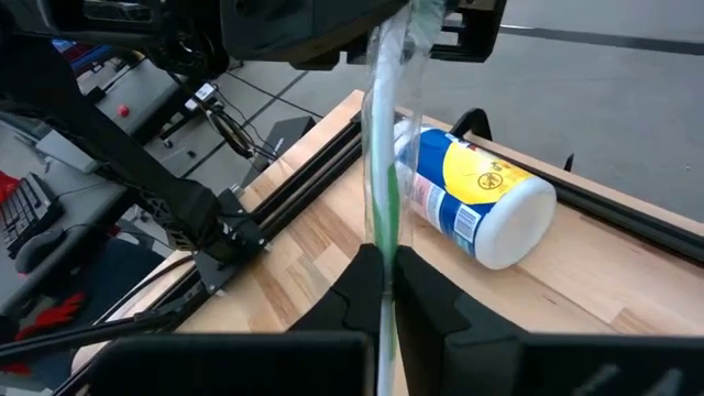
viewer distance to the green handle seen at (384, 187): 10.4 cm
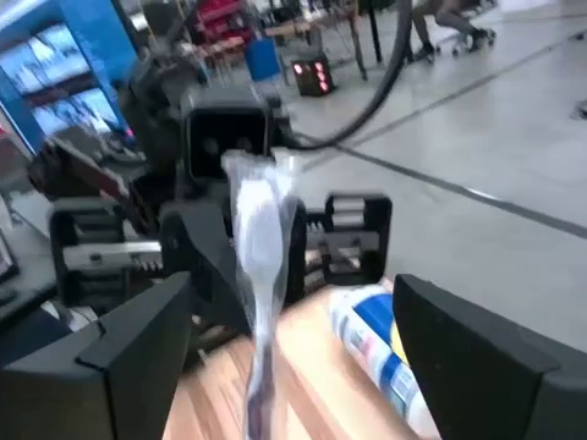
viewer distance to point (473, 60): 465.0 cm
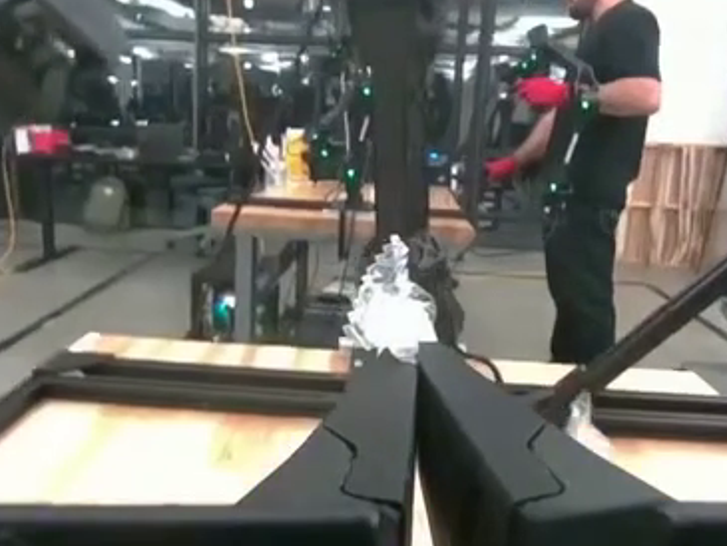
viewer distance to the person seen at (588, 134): 205.5 cm
